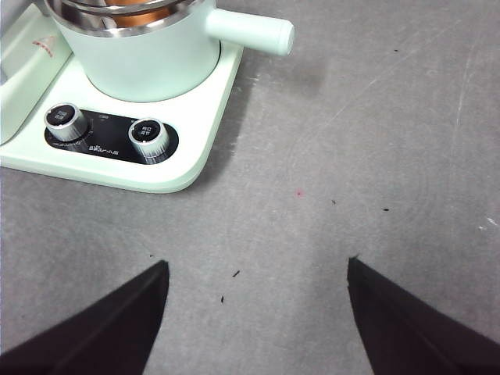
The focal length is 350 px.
how far should the hand go to the side and up or down to be in front of the steamer at (x=140, y=63)
[a] left: 10.7cm / down: 6.0cm
[b] right: 10.7cm / up: 6.0cm
[c] left: 10.7cm / up: 6.0cm
[d] right: 10.7cm / down: 6.0cm
[c]
how far do the fingers have to go forward to get to the steamer at (x=140, y=63)
[a] 5.9cm
[b] 24.0cm
[c] 11.9cm
[b]
